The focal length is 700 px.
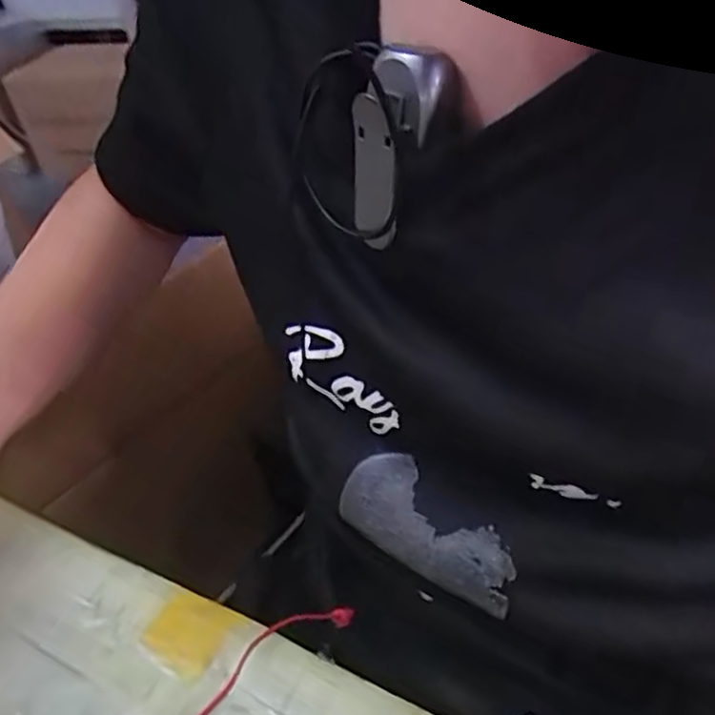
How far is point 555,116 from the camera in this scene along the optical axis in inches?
7.19

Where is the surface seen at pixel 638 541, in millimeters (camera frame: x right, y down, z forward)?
(90, 59, 225)

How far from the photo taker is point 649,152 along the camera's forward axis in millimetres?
177

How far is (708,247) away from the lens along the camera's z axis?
18.2 cm

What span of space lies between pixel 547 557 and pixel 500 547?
0.017 metres

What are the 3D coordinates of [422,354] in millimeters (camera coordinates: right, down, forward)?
(22, -1, 239)

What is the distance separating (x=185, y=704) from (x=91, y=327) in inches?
8.87

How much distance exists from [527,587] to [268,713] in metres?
0.112

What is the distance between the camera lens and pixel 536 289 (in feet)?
0.660

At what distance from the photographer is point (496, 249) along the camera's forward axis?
20.0cm

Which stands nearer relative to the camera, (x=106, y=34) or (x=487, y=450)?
(x=487, y=450)

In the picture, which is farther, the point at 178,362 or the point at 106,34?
the point at 106,34

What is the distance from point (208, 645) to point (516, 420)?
0.168 m

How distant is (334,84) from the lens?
20.7cm

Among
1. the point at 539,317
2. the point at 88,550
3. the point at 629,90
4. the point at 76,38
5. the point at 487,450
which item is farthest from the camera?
the point at 76,38

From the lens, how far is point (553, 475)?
23.1 centimetres

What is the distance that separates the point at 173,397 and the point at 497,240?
0.806 m

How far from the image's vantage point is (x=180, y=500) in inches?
37.93

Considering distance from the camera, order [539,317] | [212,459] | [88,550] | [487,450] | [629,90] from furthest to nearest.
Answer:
[212,459]
[88,550]
[487,450]
[539,317]
[629,90]

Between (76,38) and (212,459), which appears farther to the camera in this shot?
(76,38)

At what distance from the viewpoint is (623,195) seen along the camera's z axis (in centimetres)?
18.3

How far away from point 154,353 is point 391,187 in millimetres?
767

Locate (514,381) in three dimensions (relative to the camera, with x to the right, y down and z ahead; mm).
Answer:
(50, 8, 223)
